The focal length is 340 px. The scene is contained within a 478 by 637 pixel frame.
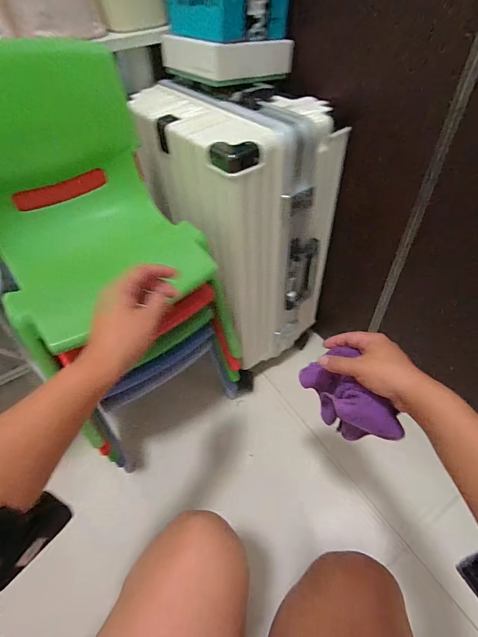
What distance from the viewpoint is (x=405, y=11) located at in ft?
1.592

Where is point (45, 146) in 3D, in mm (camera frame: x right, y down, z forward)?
(-315, -281, 547)

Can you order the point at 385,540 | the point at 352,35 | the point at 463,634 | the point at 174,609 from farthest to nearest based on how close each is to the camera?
the point at 385,540 → the point at 463,634 → the point at 352,35 → the point at 174,609

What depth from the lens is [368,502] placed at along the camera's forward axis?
0.790 m

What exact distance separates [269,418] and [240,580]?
593 millimetres

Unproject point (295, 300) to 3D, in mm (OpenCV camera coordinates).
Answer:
(136, -43, 812)

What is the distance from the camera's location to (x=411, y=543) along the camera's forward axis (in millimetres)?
720

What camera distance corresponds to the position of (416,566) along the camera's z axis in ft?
2.290

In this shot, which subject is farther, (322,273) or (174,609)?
(322,273)

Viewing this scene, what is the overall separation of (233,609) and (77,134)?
0.694 metres

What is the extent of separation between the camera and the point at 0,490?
0.786 ft

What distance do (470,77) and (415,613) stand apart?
936 millimetres

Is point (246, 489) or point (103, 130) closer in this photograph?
point (103, 130)

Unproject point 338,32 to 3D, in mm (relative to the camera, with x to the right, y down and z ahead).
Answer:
(167, -481, 565)

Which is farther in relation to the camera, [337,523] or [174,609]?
[337,523]

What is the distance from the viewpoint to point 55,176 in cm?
57.7

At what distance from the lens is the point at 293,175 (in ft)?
1.877

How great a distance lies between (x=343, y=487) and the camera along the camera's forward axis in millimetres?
824

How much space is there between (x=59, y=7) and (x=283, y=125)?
18.25 inches

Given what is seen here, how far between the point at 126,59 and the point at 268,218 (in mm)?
488

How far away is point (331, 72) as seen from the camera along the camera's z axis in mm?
607

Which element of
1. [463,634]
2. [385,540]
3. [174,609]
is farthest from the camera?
[385,540]

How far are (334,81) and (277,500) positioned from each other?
3.011 ft
